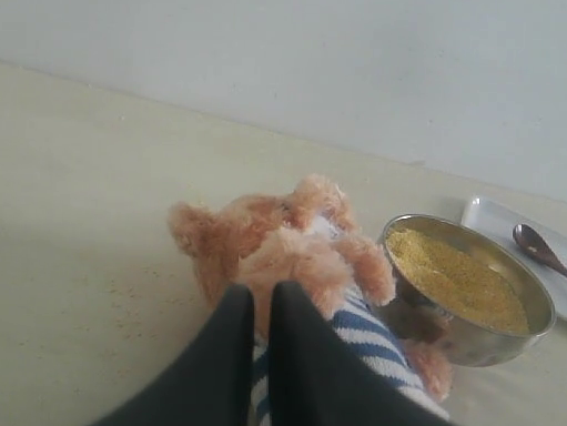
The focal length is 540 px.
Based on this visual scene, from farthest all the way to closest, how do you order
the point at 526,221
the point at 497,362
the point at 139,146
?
the point at 526,221 > the point at 139,146 > the point at 497,362

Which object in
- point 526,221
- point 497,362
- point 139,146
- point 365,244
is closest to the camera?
point 365,244

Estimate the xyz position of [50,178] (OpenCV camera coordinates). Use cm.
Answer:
(-20.1, -3.0, 46.7)

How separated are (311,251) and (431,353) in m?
0.19

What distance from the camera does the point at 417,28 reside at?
63.7 cm

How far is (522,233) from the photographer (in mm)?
649

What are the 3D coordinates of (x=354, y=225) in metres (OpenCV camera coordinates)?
(0.050, 0.009, 0.387)

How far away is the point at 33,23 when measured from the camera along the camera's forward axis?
0.60m

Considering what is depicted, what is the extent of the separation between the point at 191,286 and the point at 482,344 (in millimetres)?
209

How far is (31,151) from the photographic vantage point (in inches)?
19.35

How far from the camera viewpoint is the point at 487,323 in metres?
0.43

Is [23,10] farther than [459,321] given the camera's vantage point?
Yes

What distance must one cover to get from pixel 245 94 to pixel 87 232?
314 millimetres

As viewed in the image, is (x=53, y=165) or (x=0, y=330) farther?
(x=53, y=165)

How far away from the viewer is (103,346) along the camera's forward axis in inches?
13.38

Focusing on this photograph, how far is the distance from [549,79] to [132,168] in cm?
52.6

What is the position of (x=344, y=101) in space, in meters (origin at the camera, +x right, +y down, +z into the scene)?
(0.077, -0.140, 0.688)

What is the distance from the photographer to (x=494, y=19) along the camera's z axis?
639 mm

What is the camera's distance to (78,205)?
17.60 inches

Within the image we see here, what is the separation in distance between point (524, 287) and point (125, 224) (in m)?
0.33

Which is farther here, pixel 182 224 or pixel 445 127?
pixel 445 127

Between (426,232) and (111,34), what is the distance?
0.41 meters

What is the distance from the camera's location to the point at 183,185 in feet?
1.73
